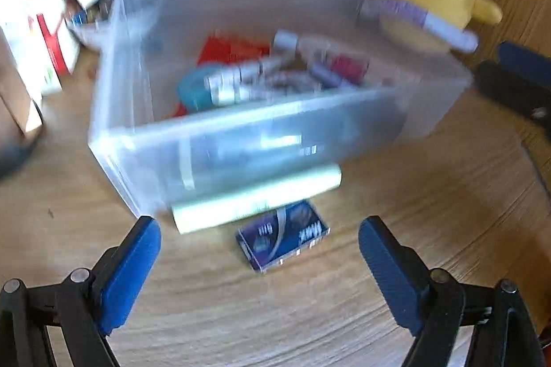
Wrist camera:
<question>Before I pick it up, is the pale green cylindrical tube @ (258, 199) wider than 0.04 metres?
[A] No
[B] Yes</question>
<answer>[A]</answer>
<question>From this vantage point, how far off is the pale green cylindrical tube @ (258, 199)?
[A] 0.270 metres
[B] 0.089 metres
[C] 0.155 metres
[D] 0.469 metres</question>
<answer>[C]</answer>
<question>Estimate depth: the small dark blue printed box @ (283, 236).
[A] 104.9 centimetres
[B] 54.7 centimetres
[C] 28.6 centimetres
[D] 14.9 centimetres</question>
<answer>[D]</answer>
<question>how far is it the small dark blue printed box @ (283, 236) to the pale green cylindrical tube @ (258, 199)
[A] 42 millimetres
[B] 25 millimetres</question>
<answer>[B]</answer>
